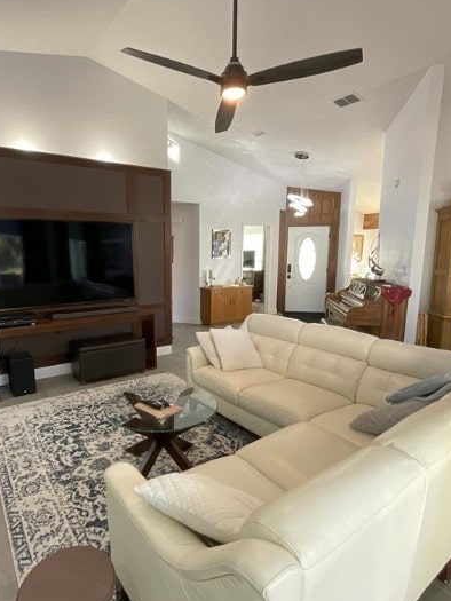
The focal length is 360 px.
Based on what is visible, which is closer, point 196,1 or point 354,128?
point 196,1

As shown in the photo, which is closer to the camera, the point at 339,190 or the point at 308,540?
the point at 308,540

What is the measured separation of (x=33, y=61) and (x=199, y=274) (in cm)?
414

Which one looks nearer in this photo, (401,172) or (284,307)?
(401,172)

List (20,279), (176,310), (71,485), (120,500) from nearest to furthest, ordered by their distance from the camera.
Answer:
1. (120,500)
2. (71,485)
3. (20,279)
4. (176,310)

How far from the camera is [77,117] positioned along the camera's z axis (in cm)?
399

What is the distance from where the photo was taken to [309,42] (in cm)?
325

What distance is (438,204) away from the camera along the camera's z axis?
15.3ft

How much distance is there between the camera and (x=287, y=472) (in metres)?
1.70

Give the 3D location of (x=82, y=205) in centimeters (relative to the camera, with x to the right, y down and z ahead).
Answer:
(-171, -112, 411)

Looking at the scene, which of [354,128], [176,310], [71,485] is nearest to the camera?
[71,485]

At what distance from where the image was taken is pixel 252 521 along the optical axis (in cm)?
87

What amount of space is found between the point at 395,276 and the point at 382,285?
341mm

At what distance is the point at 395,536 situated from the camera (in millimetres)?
1050

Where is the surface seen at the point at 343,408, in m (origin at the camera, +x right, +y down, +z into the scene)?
(0.77, 0.72, 2.43)

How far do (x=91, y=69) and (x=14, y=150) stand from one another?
1.36 meters

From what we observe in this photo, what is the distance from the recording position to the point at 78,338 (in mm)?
4209

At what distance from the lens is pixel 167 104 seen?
485 cm

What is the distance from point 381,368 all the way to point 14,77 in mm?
4374

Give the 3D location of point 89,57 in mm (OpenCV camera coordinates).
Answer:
(-1562, -2748, 4005)

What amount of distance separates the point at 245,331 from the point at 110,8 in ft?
9.99

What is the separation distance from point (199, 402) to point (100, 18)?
11.3 feet

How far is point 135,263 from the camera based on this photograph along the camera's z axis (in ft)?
15.1
